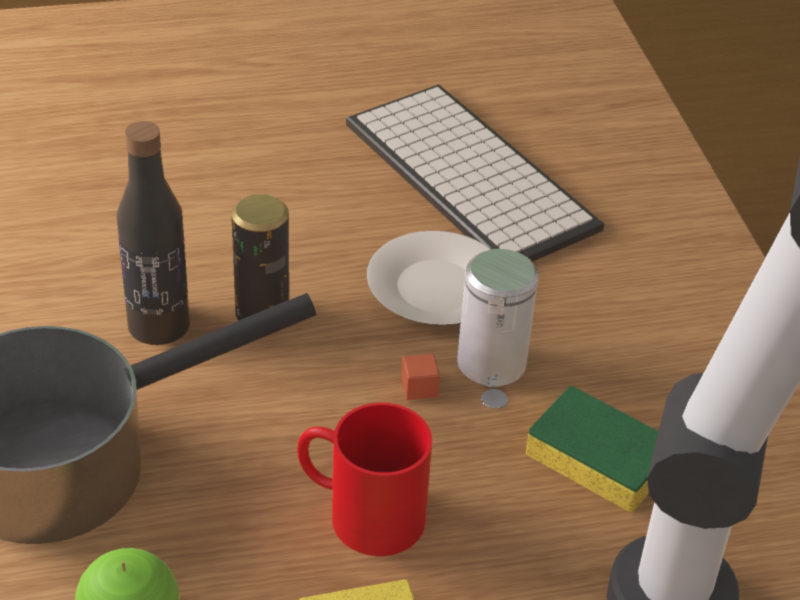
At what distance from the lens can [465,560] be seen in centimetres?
130.8

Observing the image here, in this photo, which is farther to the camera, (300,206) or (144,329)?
(300,206)

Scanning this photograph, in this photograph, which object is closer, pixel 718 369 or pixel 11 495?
pixel 718 369

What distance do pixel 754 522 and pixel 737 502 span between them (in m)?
0.248

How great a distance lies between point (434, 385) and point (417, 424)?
14.7 centimetres

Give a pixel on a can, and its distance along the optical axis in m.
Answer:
[260,254], 1.435 m

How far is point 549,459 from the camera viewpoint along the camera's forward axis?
1.382 metres

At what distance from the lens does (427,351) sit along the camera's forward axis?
1.495 m

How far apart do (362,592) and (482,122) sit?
0.681 m

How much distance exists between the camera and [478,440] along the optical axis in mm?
1411

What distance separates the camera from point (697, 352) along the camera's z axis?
1510 mm

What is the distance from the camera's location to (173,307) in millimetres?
1461

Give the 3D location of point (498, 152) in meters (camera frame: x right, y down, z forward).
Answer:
(0.109, -0.163, 1.709)

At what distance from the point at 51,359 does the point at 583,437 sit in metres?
0.480

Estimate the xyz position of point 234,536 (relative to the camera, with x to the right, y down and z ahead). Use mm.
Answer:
(-141, 201, 1317)

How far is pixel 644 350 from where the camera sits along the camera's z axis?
4.950 feet

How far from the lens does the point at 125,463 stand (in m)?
1.308

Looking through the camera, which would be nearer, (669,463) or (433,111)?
(669,463)
